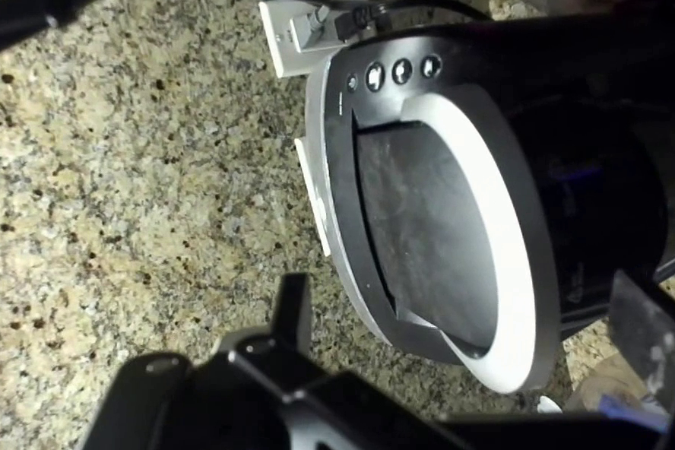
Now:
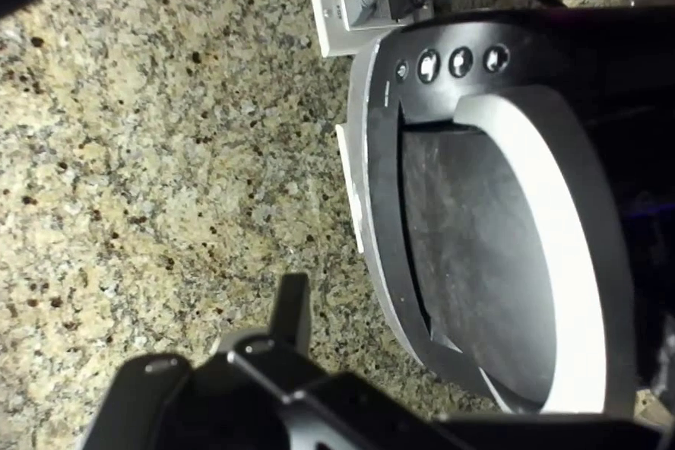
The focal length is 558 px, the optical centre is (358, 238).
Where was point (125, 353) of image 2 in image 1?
[109, 366]
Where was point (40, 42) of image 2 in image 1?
[10, 79]
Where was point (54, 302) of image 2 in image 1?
[36, 324]
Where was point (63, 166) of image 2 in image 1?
[38, 193]
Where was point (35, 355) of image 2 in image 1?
[21, 376]
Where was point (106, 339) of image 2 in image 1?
[89, 355]
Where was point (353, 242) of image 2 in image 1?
[318, 246]
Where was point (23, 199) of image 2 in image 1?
[2, 227]
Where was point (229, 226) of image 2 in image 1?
[201, 239]
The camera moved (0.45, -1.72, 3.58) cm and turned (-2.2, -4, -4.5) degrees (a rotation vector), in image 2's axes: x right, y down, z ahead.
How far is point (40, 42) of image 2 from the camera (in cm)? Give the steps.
In image 1: (10, 79)
Lens distortion: small
With the camera's turn undone = (10, 79) rotated by (2.2, 4, 4.5) degrees = (72, 38)
Disparity in x = 72 − 40 = 32 px
Pixels from centre = 72 − 358 = -286 px
Depth = (focal length × move right − pixels from centre × move ahead) / disparity = (558 × 0.45 − (-286) × 3.58) / 32 = (251.1 − (-1023.88)) / 32 = 1274.98 / 32 = 39.8 cm
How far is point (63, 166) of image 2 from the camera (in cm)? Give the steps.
In image 1: (38, 193)
Lens distortion: small
With the camera's turn undone = (38, 193) rotated by (2.2, 4, 4.5) degrees = (92, 151)
Disparity in x = 92 − 63 = 29 px
Pixels from centre = 92 − 358 = -266 px
Depth = (focal length × move right − pixels from centre × move ahead) / disparity = (558 × 0.45 − (-266) × 3.58) / 29 = (251.1 − (-952.28)) / 29 = 1203.38 / 29 = 41.5 cm
